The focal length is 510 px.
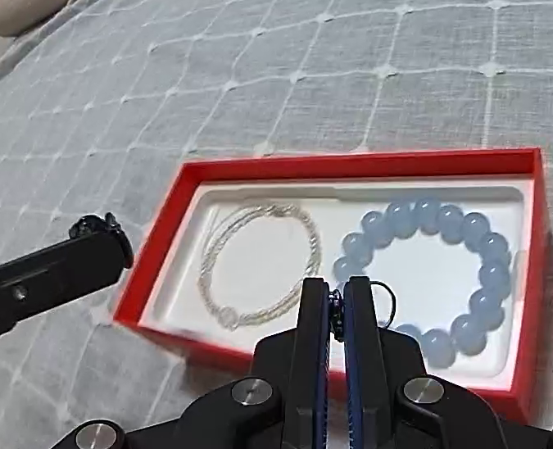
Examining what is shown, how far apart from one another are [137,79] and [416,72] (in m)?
0.31

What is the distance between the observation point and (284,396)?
0.276 ft

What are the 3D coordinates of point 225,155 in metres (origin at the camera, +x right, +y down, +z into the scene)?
(-0.036, -0.048, 0.350)

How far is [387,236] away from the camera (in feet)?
0.65

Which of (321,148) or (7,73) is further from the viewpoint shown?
(7,73)

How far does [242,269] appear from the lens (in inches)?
9.38

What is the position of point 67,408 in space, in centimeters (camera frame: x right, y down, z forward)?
(-13.5, 11.9, 29.0)

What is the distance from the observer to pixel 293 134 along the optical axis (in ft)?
1.07

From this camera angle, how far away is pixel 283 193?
24.3 cm

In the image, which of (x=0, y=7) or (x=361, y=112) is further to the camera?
(x=0, y=7)

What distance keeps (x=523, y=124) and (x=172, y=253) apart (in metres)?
0.20

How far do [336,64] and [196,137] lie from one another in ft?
0.39

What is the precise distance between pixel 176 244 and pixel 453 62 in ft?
0.66

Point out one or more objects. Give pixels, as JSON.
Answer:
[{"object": "small earring", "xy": [383, 299]}]

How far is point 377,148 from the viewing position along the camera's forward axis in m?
0.29

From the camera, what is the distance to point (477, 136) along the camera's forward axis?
0.26 m

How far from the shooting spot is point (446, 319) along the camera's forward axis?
172mm

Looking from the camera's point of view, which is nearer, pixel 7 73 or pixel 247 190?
pixel 247 190
